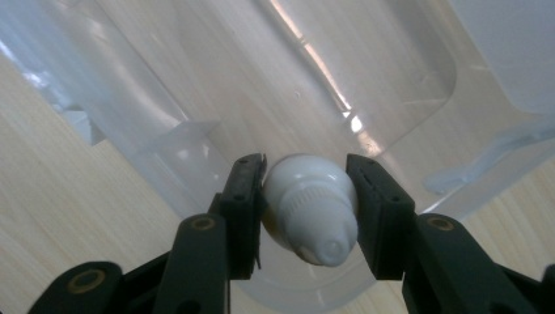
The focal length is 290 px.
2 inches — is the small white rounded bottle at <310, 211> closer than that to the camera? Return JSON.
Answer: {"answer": false}
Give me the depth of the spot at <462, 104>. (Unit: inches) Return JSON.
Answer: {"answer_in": 8.2}
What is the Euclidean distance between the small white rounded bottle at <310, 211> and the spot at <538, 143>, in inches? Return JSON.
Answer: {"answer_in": 9.4}
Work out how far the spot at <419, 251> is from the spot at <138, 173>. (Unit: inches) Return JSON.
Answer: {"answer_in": 7.9}
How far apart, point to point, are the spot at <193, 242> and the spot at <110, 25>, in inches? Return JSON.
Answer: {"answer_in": 7.6}
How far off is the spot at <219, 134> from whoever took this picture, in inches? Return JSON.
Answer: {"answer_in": 8.2}
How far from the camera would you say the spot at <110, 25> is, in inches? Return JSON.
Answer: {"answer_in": 7.6}
